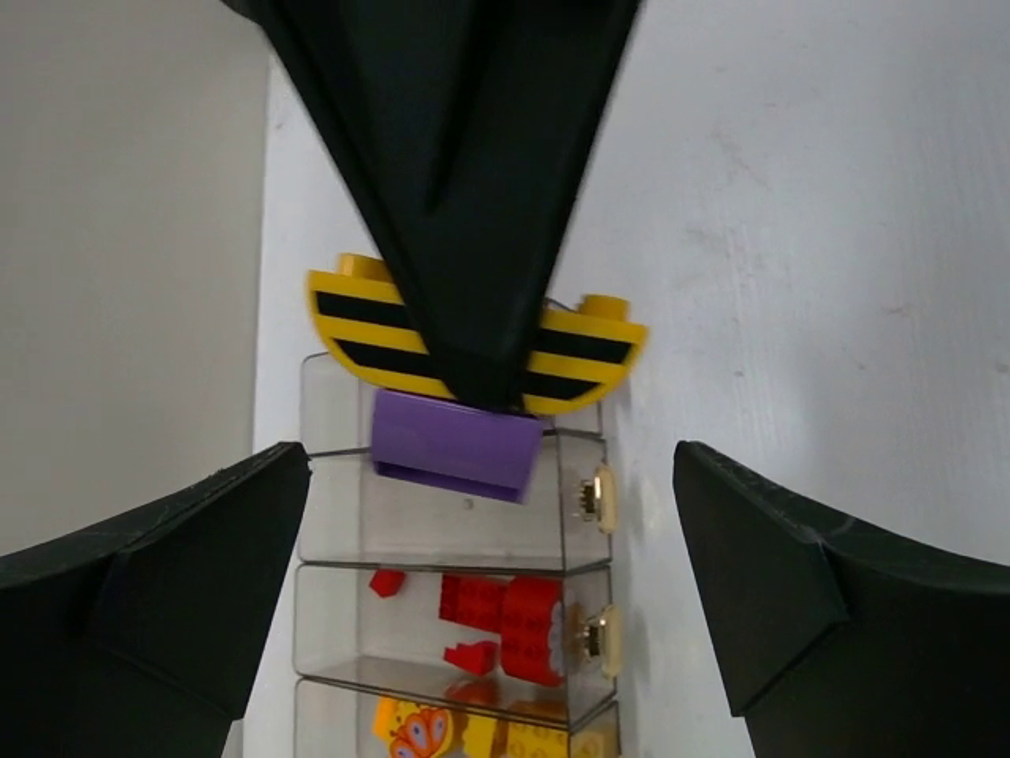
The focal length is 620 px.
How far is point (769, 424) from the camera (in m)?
0.351
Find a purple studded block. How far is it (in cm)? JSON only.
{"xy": [436, 442], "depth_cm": 12.1}
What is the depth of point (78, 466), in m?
0.474
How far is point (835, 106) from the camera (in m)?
0.354
